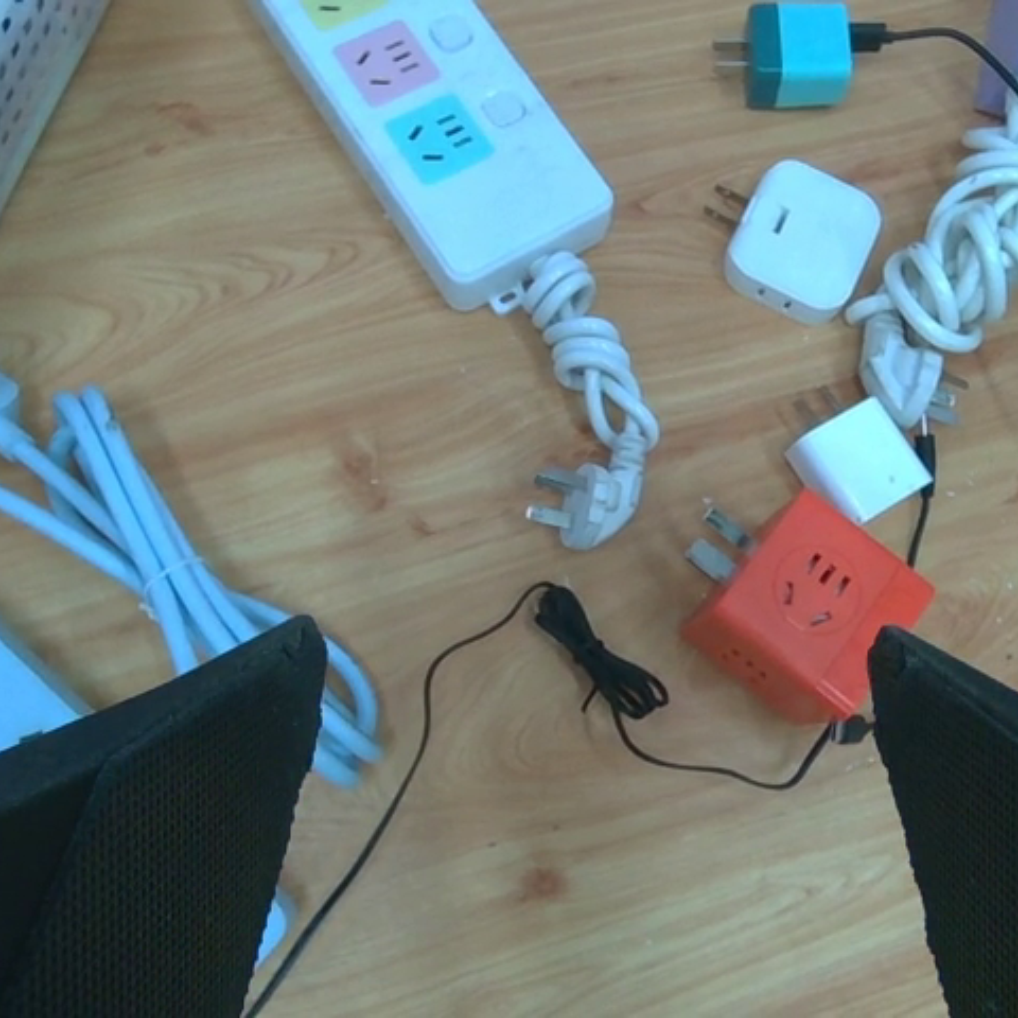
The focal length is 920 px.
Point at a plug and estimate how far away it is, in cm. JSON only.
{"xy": [806, 221], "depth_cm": 40.0}
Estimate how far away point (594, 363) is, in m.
0.359
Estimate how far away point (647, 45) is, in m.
0.433
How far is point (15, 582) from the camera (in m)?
0.339
